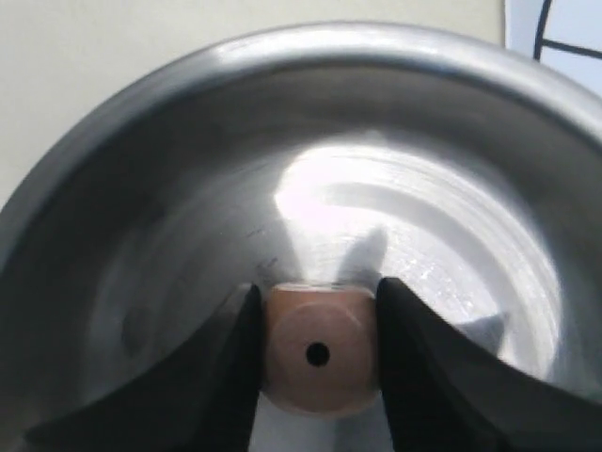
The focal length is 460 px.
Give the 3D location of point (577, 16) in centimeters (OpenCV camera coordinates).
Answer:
(8.4, -5.8, 14.3)

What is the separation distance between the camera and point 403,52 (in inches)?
3.98

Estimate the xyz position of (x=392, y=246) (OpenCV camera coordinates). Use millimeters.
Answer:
(28, 12, 142)

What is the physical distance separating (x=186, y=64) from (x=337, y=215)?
0.210 feet

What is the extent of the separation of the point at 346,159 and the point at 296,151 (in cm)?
1.5

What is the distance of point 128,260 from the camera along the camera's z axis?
0.140 metres

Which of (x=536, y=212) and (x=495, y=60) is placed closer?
(x=495, y=60)

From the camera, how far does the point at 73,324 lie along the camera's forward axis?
0.432 ft

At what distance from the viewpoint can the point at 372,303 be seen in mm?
114

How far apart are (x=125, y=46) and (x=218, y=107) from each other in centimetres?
5.9

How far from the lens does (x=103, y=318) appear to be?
139mm

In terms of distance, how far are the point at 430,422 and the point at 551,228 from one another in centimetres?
7.9

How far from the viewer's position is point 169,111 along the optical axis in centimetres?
10.7

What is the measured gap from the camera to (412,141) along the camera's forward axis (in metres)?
0.137

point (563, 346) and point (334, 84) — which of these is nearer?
point (334, 84)

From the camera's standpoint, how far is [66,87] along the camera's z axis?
0.497ft

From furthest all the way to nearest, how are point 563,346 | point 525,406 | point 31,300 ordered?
point 563,346
point 31,300
point 525,406

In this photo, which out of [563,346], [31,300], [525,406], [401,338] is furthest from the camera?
[563,346]

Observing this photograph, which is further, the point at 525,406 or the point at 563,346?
the point at 563,346

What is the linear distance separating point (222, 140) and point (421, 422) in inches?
3.39

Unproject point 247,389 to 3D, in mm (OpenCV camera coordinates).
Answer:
(-11, 39, 100)

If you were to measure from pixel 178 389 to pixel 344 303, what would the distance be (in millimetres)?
48

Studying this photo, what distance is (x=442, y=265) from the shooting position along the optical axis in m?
0.141
